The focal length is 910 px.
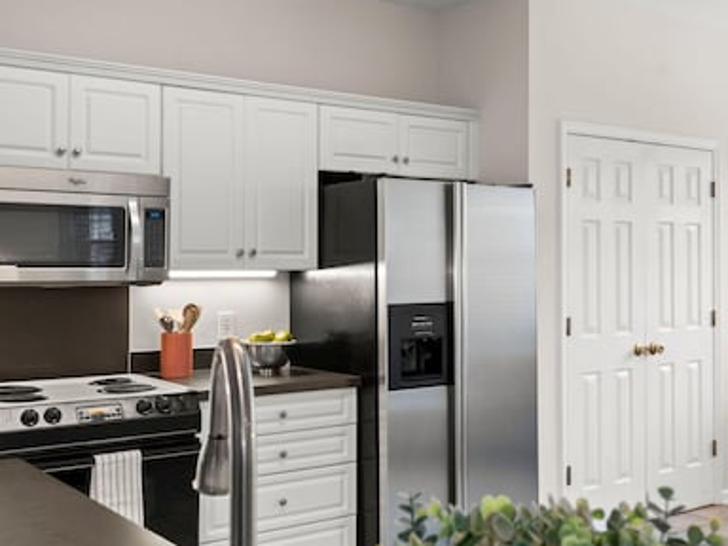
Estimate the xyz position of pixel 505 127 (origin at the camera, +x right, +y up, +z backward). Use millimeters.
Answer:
(737, 755, -4746)

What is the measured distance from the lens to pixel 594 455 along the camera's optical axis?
4.88m

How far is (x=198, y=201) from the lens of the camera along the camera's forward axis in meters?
3.96

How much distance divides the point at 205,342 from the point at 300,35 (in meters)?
1.64

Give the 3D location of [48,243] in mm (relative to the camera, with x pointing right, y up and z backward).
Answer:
(-1221, 113, -3541)

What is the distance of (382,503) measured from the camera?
12.9ft

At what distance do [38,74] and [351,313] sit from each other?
1.63 meters

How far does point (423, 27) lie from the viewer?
514 centimetres

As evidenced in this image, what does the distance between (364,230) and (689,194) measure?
2.43m

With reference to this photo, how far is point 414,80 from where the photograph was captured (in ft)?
16.7

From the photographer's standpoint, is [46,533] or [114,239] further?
[114,239]

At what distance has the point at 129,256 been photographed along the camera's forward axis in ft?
12.2

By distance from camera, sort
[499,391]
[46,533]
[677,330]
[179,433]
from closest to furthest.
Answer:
[46,533] → [179,433] → [499,391] → [677,330]

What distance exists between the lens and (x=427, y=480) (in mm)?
4010

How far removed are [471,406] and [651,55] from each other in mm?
2489

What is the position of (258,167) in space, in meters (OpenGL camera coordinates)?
(-0.47, 0.47, -4.11)

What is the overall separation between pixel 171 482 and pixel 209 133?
4.93ft

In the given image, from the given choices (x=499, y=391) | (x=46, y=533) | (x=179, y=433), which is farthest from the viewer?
(x=499, y=391)

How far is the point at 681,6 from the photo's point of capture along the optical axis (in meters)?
5.26

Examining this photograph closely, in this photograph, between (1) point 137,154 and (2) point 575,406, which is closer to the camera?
(1) point 137,154

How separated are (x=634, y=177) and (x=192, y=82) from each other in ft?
8.47

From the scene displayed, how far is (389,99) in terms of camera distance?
4.70 m

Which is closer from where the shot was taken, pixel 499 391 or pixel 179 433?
pixel 179 433
